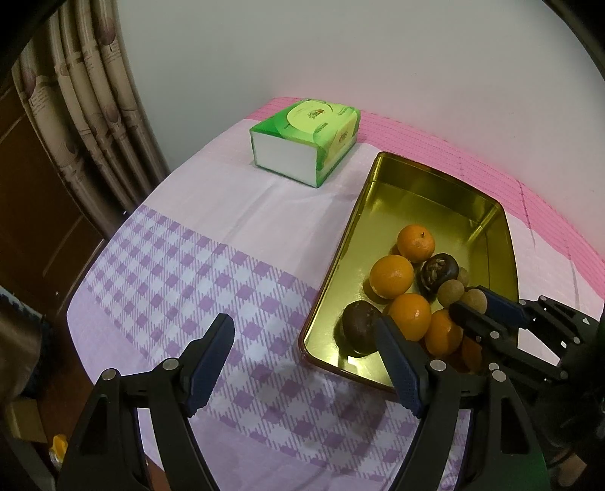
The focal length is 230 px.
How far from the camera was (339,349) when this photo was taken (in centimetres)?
17.4

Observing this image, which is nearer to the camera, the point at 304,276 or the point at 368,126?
the point at 304,276

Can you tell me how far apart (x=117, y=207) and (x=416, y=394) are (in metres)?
1.147

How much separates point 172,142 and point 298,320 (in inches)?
36.78

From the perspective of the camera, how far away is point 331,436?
137 millimetres

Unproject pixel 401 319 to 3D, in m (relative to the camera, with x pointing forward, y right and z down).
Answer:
(0.159, 0.073, 0.048)

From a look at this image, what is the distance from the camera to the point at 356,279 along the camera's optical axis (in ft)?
0.677

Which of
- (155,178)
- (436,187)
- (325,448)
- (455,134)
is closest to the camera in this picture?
(325,448)

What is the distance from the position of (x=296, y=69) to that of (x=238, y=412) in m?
0.570

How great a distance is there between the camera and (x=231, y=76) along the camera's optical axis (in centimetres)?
44.1

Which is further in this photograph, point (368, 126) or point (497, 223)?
point (368, 126)

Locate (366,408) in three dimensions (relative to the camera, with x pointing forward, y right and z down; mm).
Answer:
(149, 49, 120)

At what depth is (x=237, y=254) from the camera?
218 millimetres

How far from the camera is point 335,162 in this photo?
0.280m

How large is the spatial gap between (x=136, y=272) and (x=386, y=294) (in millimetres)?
255

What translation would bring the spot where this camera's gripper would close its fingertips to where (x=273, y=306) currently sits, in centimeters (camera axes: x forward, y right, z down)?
(6.0, -2.5, 0.8)

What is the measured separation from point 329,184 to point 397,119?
0.866 ft

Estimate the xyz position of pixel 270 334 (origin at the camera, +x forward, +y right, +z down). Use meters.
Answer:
(0.179, -0.027, 0.063)

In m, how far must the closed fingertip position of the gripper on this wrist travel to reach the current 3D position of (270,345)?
0.063

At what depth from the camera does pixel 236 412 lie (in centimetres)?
14.5

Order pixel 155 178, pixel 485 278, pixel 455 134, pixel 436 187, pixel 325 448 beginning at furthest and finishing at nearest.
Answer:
pixel 155 178
pixel 455 134
pixel 436 187
pixel 485 278
pixel 325 448

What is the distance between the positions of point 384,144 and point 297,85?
10.06 inches

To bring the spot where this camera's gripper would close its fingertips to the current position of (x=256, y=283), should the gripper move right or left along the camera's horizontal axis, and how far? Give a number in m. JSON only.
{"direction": "left", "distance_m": 0.041}

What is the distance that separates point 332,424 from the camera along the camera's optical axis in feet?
0.468

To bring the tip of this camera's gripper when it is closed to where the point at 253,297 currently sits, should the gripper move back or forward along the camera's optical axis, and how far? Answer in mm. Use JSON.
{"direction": "forward", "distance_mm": 65}

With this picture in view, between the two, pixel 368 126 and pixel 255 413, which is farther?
pixel 368 126

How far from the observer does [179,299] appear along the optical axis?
19.4 centimetres
